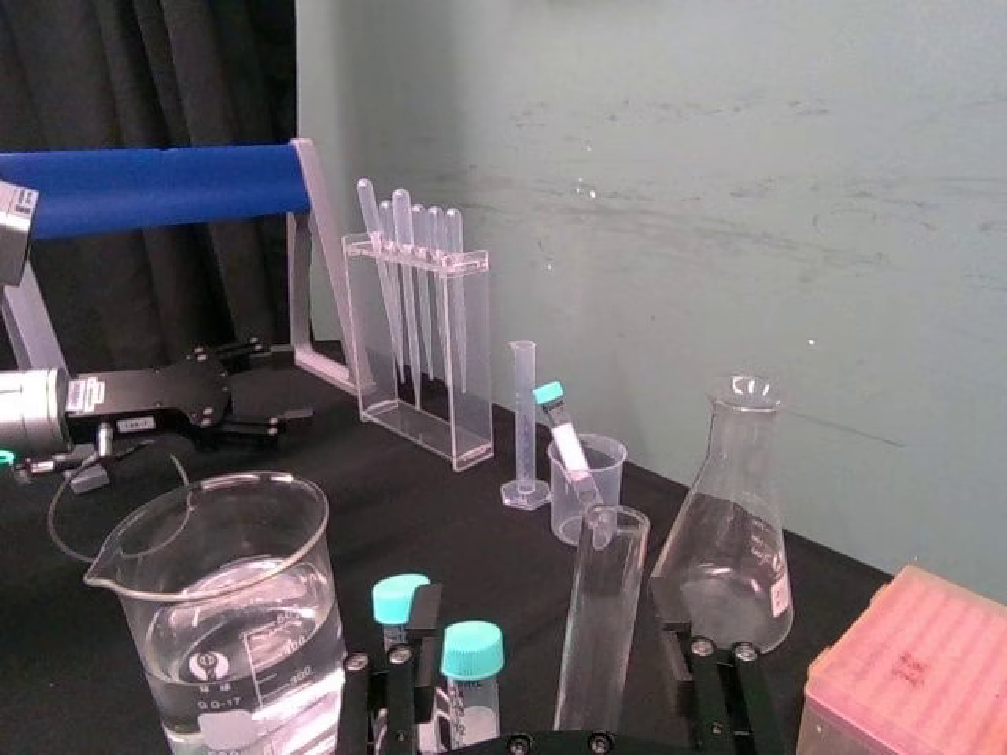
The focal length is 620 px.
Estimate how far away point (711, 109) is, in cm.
67.9
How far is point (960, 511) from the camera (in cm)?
60.5
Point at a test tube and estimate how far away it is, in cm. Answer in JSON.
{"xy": [601, 620], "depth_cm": 16.5}
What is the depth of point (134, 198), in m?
0.54
